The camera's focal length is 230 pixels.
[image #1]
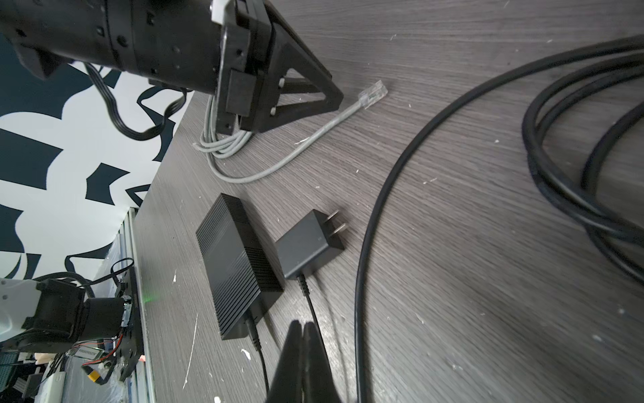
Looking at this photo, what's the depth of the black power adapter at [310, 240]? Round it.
The depth is 18cm.
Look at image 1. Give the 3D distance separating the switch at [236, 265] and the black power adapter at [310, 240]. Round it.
Straight line: 10cm.
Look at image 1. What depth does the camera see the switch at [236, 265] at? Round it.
The camera is 23cm from the switch at [236, 265].
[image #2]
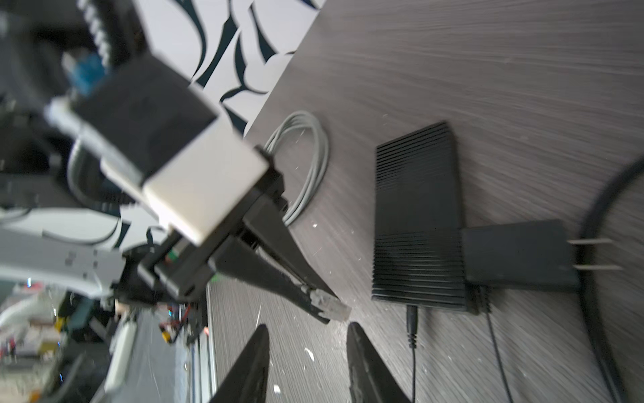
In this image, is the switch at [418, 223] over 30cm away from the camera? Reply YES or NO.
NO.
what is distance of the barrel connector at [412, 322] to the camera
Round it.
The barrel connector at [412, 322] sits about 16cm away.
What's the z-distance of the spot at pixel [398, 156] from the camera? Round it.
The camera is 21cm from the spot at pixel [398, 156].
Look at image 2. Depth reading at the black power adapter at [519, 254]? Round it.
Its depth is about 13cm.
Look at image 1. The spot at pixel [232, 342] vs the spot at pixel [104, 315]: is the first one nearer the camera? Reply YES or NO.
YES.
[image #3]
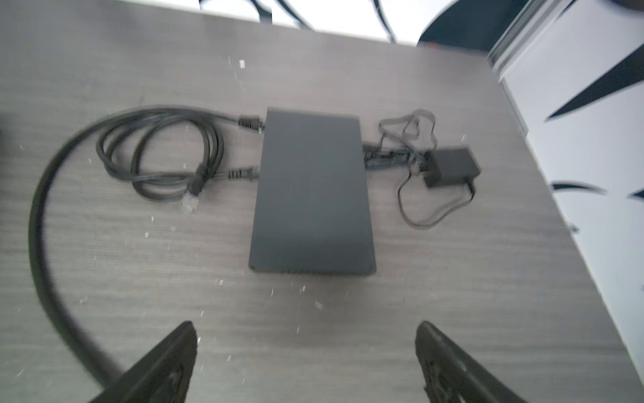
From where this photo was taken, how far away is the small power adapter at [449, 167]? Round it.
Looks like 24cm.
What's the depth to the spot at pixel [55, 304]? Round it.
It's roughly 17cm from the lens.
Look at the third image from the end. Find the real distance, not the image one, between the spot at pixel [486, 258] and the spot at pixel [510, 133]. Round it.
Around 7cm.
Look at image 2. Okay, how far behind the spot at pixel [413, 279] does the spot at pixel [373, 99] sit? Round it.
Just about 14cm.
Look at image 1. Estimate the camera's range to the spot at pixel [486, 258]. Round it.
Depth: 13cm.
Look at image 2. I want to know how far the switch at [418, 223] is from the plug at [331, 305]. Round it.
9cm or so.
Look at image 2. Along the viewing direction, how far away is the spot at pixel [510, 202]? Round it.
Looks like 16cm.
